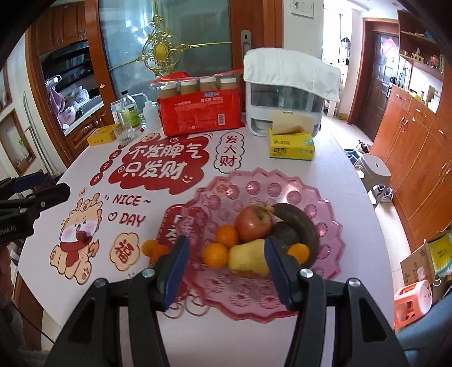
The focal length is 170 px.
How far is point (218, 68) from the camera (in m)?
0.560
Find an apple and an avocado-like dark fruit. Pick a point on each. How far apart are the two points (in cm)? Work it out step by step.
Apple: pixel (252, 222), depth ~ 27.6 cm
Avocado-like dark fruit: pixel (285, 232), depth ~ 26.6 cm
Gap across the image ~ 5.7 cm
Depth gap = 27.6 - 26.6 = 1.0 cm
Total distance = sqrt(gap across the image**2 + depth gap**2) = sqrt(5.7**2 + 1.0**2) = 5.8 cm
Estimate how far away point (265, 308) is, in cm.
18.9
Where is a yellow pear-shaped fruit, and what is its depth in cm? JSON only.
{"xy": [249, 258], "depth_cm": 22.5}
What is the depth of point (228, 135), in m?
0.575
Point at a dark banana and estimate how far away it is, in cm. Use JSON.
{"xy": [299, 222], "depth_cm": 27.4}
